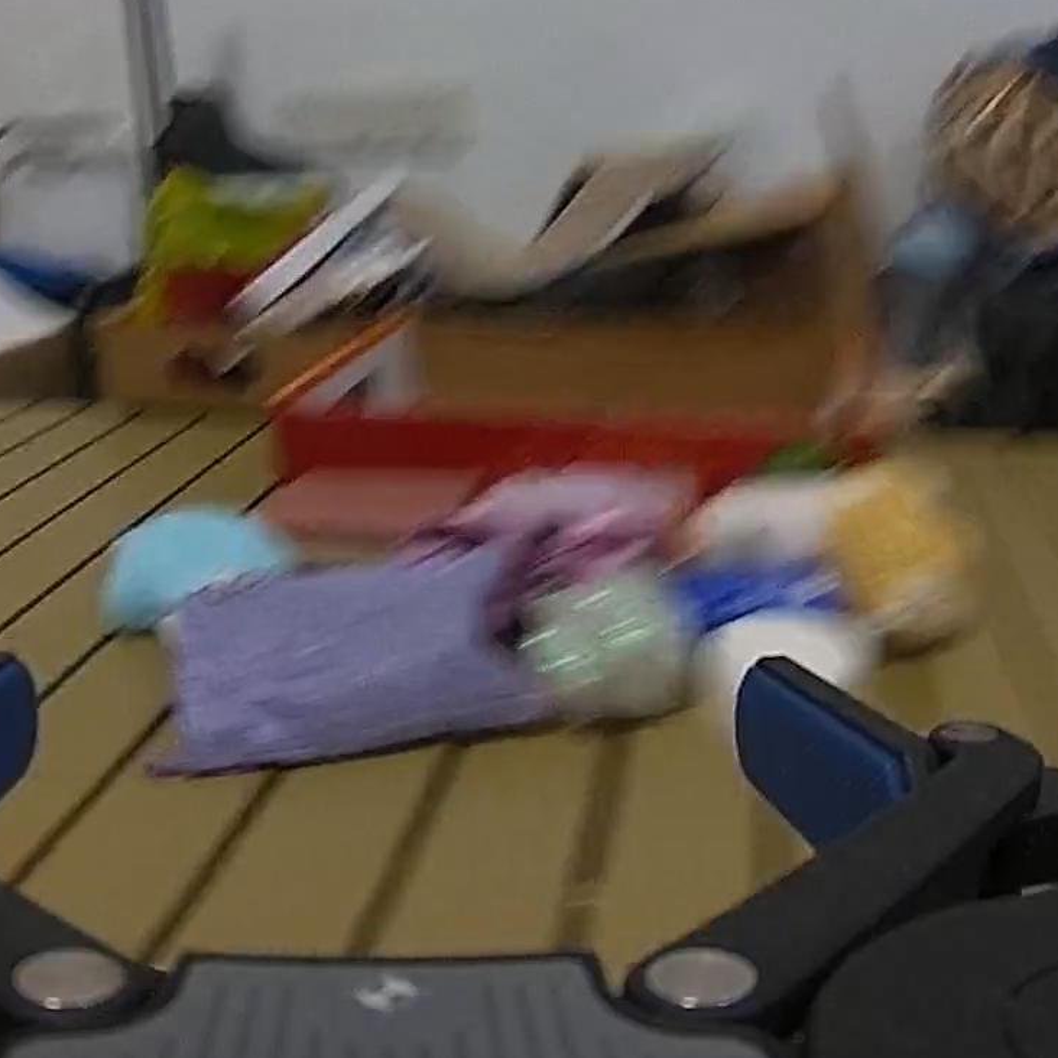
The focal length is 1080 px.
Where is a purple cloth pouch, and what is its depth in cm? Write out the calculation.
Location: (333, 662)
Edges: (177, 688), (499, 635)
Size in the image = sqrt((499 - 177)^2 + (688 - 635)^2) = 326 px
Physical size ≈ 12.5 cm
Depth = focal length * physical size / size in the image = 1080 * 12.5 / 326 = 41.4 cm
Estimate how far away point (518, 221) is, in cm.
133.1
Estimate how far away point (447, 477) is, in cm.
56.6
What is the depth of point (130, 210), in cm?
148.7
